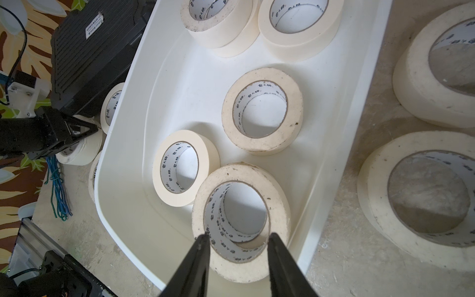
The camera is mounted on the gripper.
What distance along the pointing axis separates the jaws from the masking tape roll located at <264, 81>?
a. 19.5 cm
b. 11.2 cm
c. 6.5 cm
a
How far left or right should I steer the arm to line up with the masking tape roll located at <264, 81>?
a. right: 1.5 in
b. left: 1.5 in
a
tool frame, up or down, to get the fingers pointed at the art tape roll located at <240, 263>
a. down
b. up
a
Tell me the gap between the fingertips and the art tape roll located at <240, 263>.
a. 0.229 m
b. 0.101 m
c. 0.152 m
b
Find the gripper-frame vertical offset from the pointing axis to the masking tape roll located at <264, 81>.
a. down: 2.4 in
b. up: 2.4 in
b
